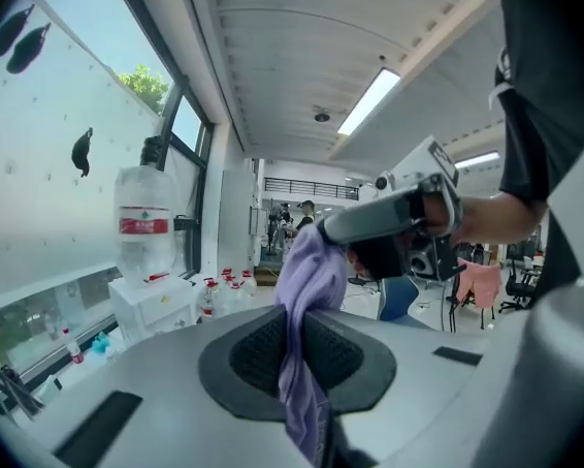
Where along the depth axis is point (254, 210), counting from the camera?
A) 7.68m
B) 2.32m
C) 3.46m
D) 5.15m
-> B) 2.32m
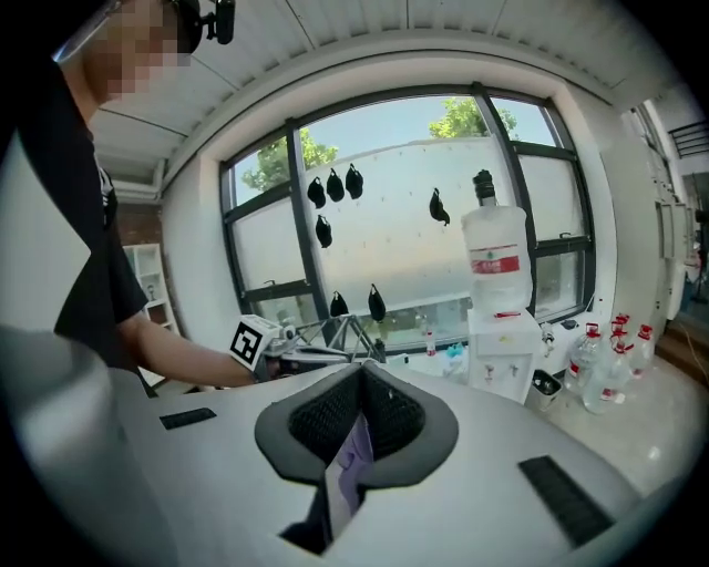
Where along the depth axis is point (358, 246), counting from the camera?
A) 0.50m
B) 0.80m
C) 1.26m
-> C) 1.26m
